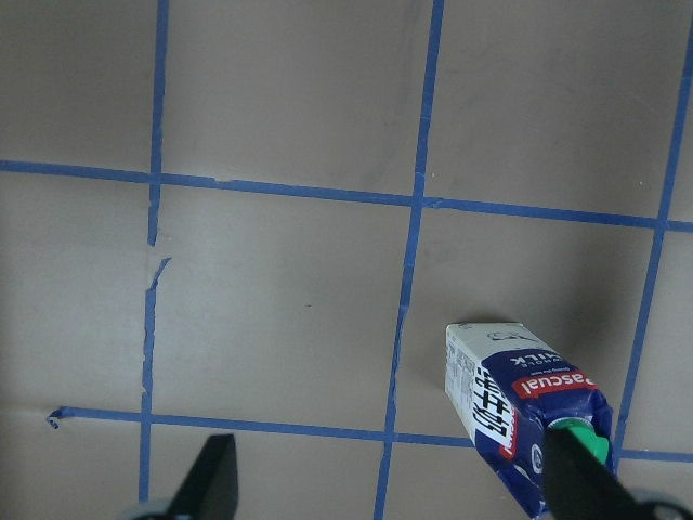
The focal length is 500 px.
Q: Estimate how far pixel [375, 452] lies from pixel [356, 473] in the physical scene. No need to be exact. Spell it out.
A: three centimetres
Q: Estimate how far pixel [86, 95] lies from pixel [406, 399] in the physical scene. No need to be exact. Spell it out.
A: forty-one centimetres
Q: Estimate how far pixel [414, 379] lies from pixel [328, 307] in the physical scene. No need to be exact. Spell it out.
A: eleven centimetres
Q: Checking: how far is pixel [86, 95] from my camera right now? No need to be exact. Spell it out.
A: forty-five centimetres
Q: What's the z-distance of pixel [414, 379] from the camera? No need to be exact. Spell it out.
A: fifty centimetres
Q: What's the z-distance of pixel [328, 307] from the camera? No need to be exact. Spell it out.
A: forty-nine centimetres
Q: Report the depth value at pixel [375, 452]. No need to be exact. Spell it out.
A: fifty-one centimetres
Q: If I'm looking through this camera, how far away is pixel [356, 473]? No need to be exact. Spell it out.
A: fifty-one centimetres
